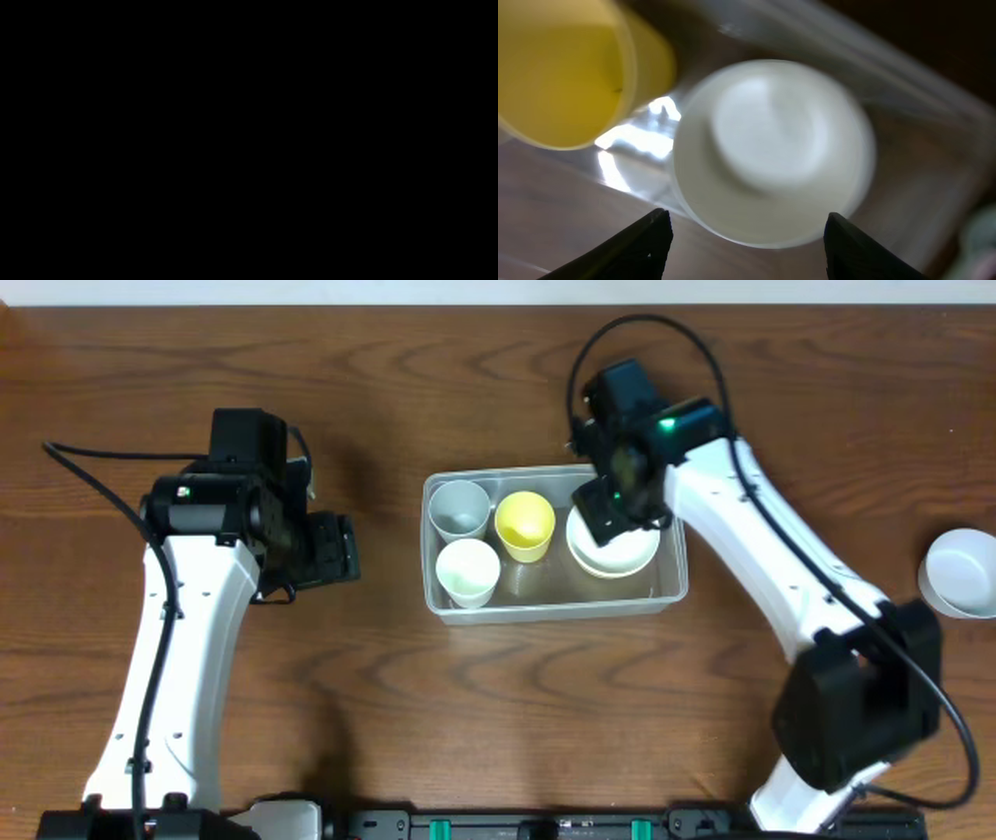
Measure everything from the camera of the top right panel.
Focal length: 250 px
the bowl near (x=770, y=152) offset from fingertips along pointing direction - 12.0 cm
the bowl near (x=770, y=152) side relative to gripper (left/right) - right
